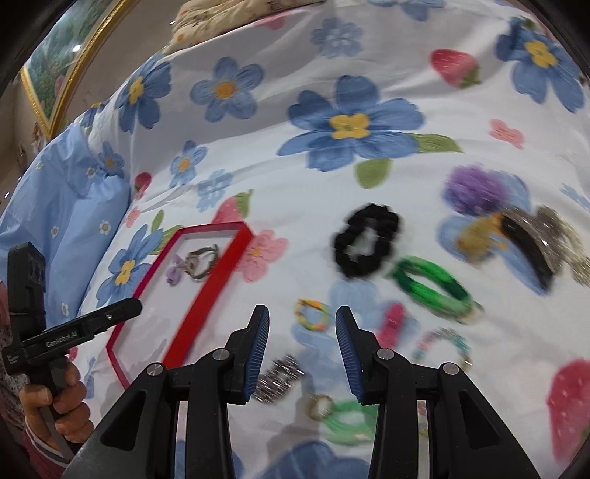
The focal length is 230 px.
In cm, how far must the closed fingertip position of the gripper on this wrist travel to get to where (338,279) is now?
9.8

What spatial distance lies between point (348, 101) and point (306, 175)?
0.22m

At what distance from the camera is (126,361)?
0.26 m

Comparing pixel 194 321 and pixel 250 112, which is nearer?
pixel 194 321

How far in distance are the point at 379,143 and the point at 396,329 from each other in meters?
0.30

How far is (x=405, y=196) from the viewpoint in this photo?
25.1 centimetres

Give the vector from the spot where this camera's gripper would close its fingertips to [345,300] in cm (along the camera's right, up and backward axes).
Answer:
(4.1, -0.8, -7.4)

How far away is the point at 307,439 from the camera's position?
131mm

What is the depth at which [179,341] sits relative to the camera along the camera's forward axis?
0.22 m

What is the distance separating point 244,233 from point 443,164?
297 millimetres

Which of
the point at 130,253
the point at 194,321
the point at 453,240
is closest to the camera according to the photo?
the point at 453,240

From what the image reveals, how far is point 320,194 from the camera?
1.001 ft

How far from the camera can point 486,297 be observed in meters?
0.14

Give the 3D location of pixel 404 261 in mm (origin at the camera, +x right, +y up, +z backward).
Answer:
(96, -8, -192)

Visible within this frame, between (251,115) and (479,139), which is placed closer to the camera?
(479,139)

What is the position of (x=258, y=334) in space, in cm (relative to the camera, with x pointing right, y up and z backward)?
(-1.9, -3.6, -9.7)

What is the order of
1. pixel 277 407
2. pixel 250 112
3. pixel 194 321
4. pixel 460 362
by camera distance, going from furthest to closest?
pixel 250 112
pixel 194 321
pixel 277 407
pixel 460 362

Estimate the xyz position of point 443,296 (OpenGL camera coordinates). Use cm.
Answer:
(11.6, -3.5, -15.5)

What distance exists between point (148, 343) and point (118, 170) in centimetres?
70.9

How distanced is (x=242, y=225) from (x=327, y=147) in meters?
0.21

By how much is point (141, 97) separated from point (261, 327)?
0.69 meters

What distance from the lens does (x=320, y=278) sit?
22.9 cm

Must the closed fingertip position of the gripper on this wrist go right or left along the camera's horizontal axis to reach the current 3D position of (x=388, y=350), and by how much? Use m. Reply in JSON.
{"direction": "right", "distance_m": 0.033}

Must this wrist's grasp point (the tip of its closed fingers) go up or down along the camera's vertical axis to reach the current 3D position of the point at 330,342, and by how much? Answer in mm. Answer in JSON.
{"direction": "down", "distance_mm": 41}

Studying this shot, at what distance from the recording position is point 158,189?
0.57 meters

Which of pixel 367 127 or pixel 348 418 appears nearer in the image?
pixel 348 418

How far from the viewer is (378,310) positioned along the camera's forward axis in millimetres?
185
